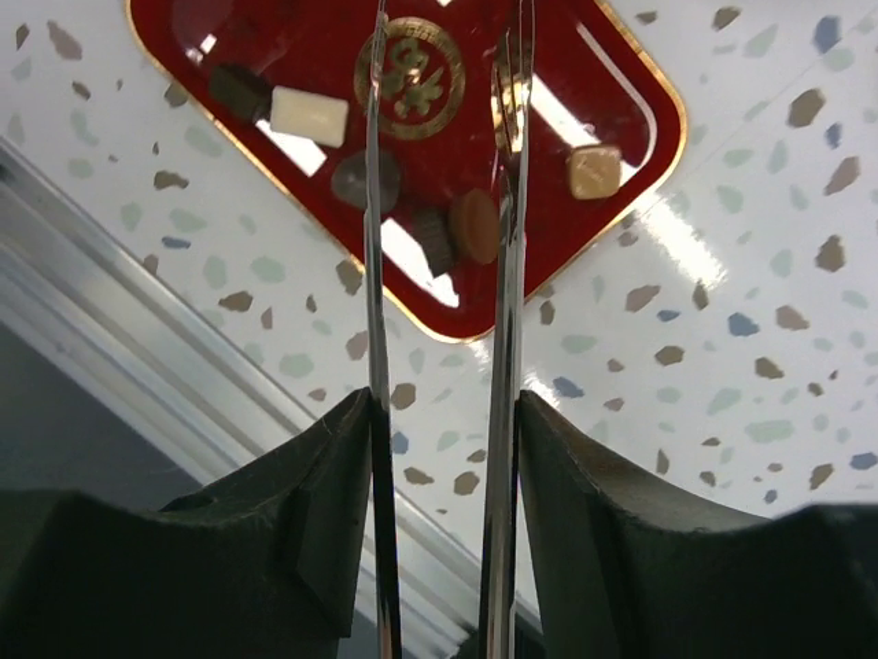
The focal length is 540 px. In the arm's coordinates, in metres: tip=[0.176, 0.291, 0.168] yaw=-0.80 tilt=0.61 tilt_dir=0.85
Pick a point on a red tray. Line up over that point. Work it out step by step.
Red tray: pixel (598, 88)
Where the gripper would land: (463, 295)
Gap right in the picture ~ 0.066 m
Gap up in the picture ~ 0.106 m
Picture right, in the arm's axes = (cos(yaw), sin(yaw)) = (cos(-0.80), sin(-0.80)) = (0.697, -0.717)
Picture up, in the arm's axes = (-sin(yaw), cos(yaw)) = (0.717, 0.697)
Move = gap right * picture right + gap up * picture up = 0.066 * (0.697, -0.717) + 0.106 * (0.717, 0.697) = (0.122, 0.027) m
Target = tip + move = (0.176, 0.291) + (0.122, 0.027) = (0.298, 0.318) m
Distance to move = sqrt(0.122**2 + 0.027**2) = 0.125 m
Lined up already (within 0.02 m)? 0.125 >= 0.02, so no
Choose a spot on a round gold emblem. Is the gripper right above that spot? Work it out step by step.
Round gold emblem: pixel (425, 78)
Where the gripper would land: (463, 295)
Gap right in the picture ~ -0.019 m
Gap up in the picture ~ 0.110 m
Picture right, in the arm's axes = (cos(yaw), sin(yaw)) = (cos(-0.80), sin(-0.80)) = (0.697, -0.717)
Picture up, in the arm's axes = (-sin(yaw), cos(yaw)) = (0.717, 0.697)
Move = gap right * picture right + gap up * picture up = -0.019 * (0.697, -0.717) + 0.110 * (0.717, 0.697) = (0.066, 0.090) m
Target = tip + move = (0.176, 0.291) + (0.066, 0.090) = (0.242, 0.381) m
Distance to move = sqrt(0.066**2 + 0.090**2) = 0.112 m
Lined up (within 0.02 m)? 0.112 >= 0.02, so no
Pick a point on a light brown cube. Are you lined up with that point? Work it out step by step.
Light brown cube: pixel (593, 165)
Where the gripper would land: (463, 295)
Gap right in the picture ~ 0.064 m
Gap up in the picture ~ 0.069 m
Picture right, in the arm's axes = (cos(yaw), sin(yaw)) = (cos(-0.80), sin(-0.80)) = (0.697, -0.717)
Picture up, in the arm's axes = (-sin(yaw), cos(yaw)) = (0.717, 0.697)
Move = gap right * picture right + gap up * picture up = 0.064 * (0.697, -0.717) + 0.069 * (0.717, 0.697) = (0.094, 0.002) m
Target = tip + move = (0.176, 0.291) + (0.094, 0.002) = (0.270, 0.293) m
Distance to move = sqrt(0.094**2 + 0.002**2) = 0.094 m
Lined up (within 0.02 m)? 0.094 >= 0.02, so no
